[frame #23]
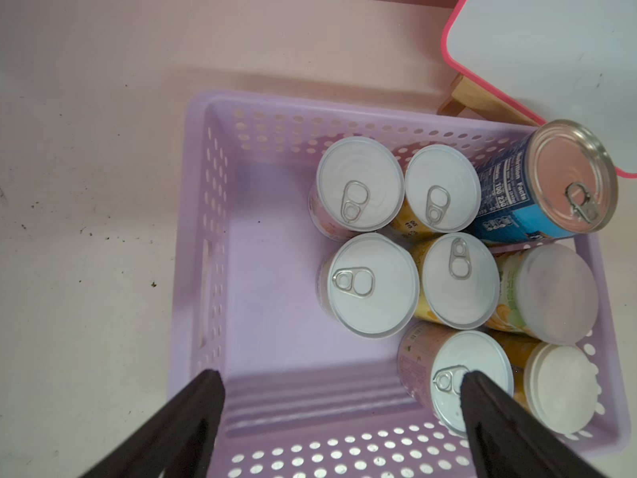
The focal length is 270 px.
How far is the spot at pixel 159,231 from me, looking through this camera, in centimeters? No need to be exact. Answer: approx. 25cm
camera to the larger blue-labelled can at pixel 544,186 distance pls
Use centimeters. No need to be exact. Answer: approx. 18cm
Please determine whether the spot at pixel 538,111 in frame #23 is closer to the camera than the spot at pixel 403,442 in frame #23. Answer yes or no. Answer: no
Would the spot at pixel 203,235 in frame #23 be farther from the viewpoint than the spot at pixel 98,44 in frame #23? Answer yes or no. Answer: no
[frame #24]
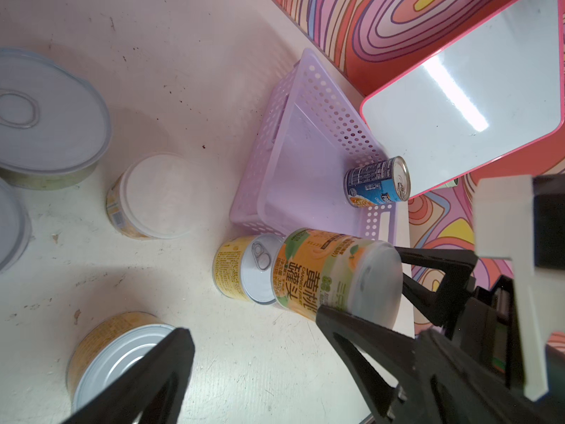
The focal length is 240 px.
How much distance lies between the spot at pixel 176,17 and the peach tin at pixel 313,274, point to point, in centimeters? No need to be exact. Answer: approx. 32cm
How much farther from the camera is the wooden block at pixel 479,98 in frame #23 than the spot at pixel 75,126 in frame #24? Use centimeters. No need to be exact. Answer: 8cm
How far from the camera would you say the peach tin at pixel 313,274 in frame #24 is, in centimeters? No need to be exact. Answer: approx. 19cm
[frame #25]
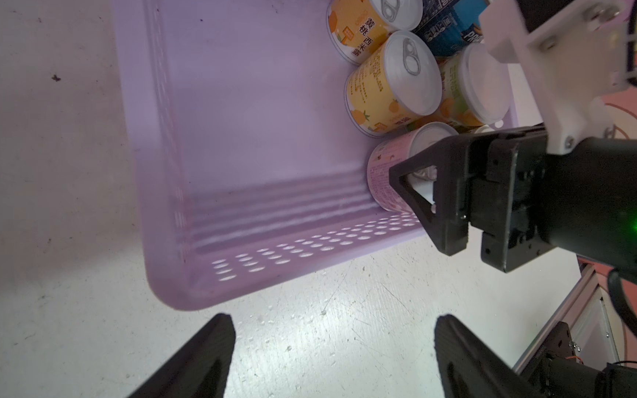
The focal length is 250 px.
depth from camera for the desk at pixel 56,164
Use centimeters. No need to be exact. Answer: approx. 16cm
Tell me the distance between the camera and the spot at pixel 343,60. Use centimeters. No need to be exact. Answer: approx. 26cm
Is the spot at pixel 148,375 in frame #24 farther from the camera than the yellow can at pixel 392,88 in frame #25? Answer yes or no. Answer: no
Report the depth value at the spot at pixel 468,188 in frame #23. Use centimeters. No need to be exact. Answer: approx. 23cm
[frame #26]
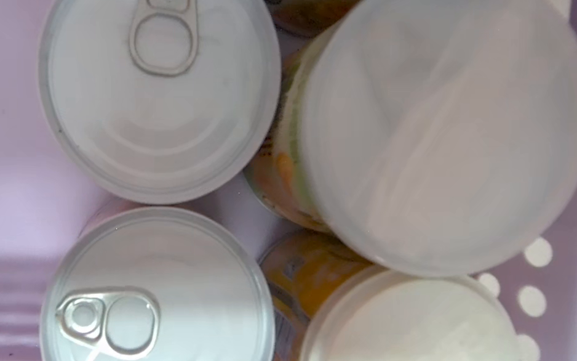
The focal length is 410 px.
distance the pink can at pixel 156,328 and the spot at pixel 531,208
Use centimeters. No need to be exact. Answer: approx. 11cm
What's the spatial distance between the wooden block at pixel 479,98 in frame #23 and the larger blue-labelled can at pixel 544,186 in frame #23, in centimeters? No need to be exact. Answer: approx. 12cm
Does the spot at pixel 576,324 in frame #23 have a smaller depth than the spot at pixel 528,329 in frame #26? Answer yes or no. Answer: no
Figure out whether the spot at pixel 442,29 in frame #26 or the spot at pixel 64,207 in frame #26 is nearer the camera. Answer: the spot at pixel 442,29 in frame #26
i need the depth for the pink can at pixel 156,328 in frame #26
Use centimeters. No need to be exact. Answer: approx. 13cm
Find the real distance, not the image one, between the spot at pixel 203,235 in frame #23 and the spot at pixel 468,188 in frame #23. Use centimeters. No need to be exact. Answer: approx. 22cm
